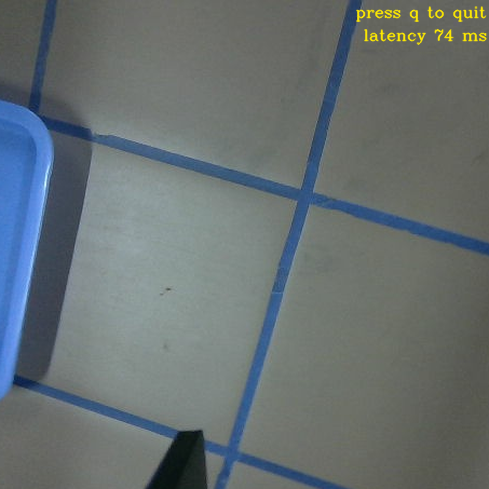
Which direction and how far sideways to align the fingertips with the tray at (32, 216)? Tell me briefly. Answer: 9.6 in left, more or less.
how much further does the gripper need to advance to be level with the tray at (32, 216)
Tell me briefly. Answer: Looks like 10.1 in.
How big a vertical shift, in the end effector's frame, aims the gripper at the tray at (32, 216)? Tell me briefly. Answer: It's 2.5 in up.
